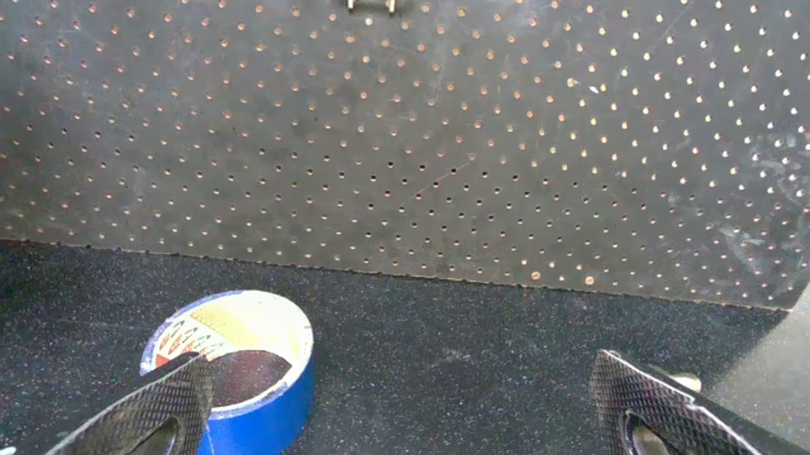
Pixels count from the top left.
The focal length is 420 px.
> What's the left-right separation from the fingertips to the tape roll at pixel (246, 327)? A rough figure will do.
Left 11 cm
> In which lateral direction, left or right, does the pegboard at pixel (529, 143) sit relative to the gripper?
Right
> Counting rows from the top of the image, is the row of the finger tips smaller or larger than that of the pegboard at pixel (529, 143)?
Larger
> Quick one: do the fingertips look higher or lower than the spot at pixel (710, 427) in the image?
Higher
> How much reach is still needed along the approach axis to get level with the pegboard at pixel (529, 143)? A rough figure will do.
25 cm
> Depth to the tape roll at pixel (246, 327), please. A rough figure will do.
28 cm
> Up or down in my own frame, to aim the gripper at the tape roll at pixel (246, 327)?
Down
